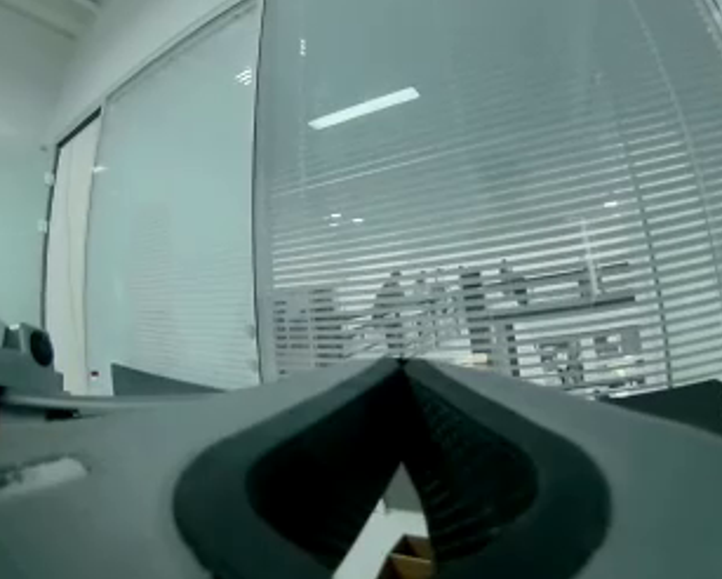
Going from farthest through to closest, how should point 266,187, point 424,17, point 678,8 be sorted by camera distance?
1. point 266,187
2. point 424,17
3. point 678,8

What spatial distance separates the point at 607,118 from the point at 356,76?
61.4 centimetres

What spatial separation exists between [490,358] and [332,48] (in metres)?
0.878

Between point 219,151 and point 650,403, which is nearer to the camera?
point 650,403

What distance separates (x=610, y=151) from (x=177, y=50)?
5.379 ft

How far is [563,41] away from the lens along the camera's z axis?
0.549m

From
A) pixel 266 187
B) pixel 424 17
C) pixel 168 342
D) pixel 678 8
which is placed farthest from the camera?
pixel 168 342

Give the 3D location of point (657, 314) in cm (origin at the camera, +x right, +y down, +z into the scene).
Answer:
(51.9, 7.7, 52.6)

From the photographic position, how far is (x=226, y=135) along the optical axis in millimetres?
1029

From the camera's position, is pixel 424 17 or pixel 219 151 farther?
pixel 219 151

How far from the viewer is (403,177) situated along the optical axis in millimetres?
744

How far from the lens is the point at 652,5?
0.441 m

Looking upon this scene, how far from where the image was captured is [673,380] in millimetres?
516

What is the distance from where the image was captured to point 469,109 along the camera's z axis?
66.3cm

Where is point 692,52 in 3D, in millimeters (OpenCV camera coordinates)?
(675, -430, 423)

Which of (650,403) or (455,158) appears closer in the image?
(650,403)

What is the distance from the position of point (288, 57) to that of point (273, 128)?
23.6 cm

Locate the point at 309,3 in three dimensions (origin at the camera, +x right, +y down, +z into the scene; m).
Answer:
(-0.191, -0.873, 0.872)

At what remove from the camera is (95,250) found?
4.970 feet

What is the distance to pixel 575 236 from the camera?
58.7 cm

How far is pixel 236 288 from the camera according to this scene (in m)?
0.996

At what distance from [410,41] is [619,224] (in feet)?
2.118

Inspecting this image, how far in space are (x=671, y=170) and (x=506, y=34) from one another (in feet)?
1.521
